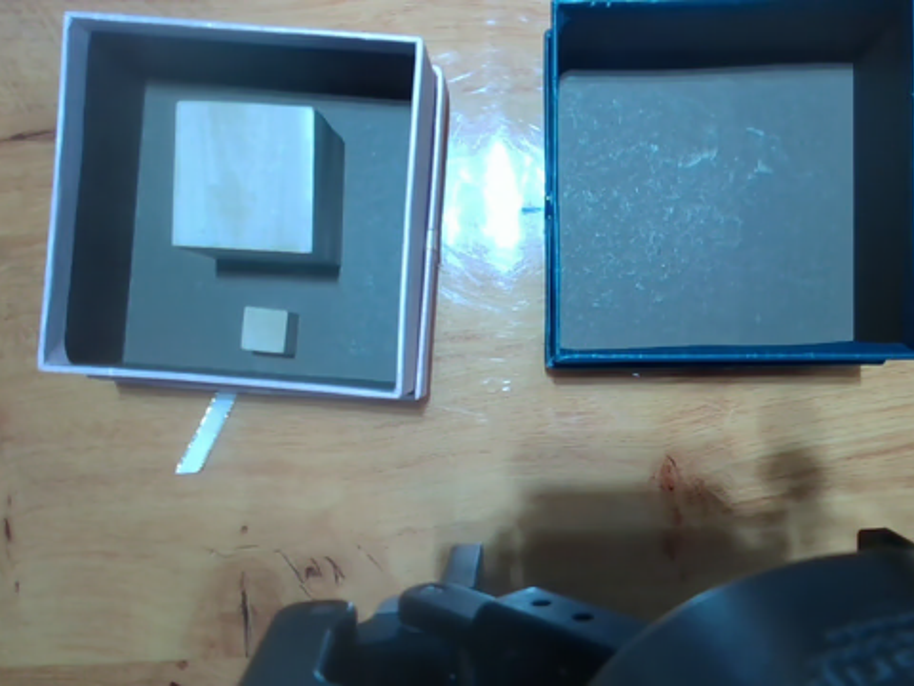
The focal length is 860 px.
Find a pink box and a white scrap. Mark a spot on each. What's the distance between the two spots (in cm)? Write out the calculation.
Pink box: at (59, 231), depth: about 35.0 cm
White scrap: at (204, 437), depth: about 42.5 cm
Difference across the image: about 9.6 cm
Depth difference = 42.5 - 35.0 = 7.5 cm
Total distance = sqrt(difference across the image^2 + depth difference^2) = sqrt(9.6^2 + 7.5^2) = 12.2 cm
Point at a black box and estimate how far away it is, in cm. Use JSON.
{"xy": [895, 191], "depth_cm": 36.5}
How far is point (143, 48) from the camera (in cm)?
37.7
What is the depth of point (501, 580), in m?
0.426
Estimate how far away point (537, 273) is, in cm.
42.5
